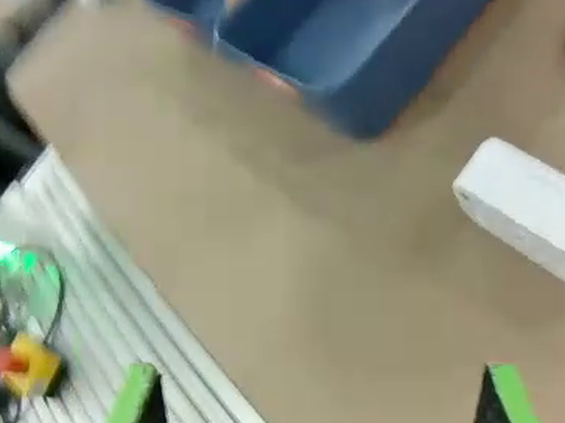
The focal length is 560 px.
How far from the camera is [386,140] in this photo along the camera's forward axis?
51.8 centimetres

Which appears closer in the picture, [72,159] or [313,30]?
[313,30]

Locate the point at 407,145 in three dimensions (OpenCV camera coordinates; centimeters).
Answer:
(11.3, -6.1, 50.4)

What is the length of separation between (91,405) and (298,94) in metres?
0.552

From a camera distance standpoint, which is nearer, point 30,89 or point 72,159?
point 72,159

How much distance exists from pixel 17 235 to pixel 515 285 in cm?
87.6

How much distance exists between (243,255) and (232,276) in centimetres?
2.2

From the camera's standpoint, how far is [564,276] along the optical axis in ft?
1.227

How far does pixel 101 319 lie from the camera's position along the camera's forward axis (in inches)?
32.17

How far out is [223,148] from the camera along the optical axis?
61.9 centimetres

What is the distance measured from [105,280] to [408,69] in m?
0.581

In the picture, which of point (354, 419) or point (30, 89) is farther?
point (30, 89)

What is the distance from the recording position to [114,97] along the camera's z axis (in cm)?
77.9

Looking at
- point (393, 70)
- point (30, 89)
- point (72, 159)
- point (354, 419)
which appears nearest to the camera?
point (354, 419)

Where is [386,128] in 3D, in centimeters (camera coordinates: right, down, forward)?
(9.8, -7.9, 52.3)

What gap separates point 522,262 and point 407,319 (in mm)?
102

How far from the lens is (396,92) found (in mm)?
495

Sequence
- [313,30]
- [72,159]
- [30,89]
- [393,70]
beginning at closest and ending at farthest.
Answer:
1. [393,70]
2. [313,30]
3. [72,159]
4. [30,89]

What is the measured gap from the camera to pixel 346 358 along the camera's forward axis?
44.7 cm

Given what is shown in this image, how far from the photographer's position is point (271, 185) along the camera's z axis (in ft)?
1.838

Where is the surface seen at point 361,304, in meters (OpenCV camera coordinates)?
(0.066, 0.077, 0.461)

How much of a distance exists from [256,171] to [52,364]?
46.6cm

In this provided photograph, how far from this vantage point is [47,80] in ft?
3.038
